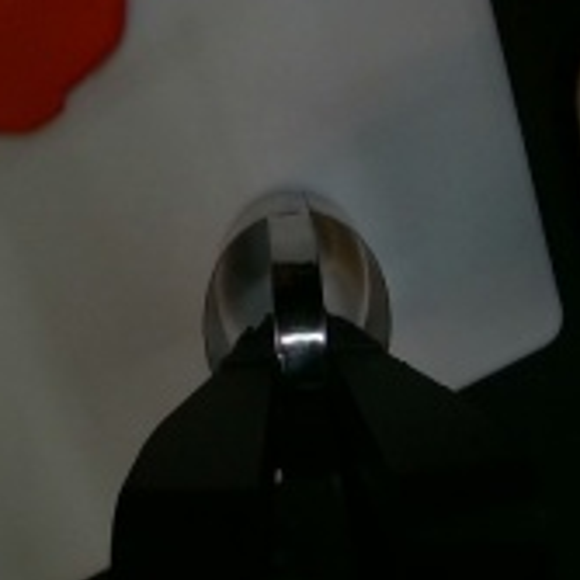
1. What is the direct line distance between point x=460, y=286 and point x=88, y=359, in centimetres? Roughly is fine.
13 cm
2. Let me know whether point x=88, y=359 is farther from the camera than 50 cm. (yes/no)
no
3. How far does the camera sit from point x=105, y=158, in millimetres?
180 mm
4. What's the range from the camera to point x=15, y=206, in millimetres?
182 mm
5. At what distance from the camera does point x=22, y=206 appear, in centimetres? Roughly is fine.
18 cm
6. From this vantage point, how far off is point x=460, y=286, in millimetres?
193 mm
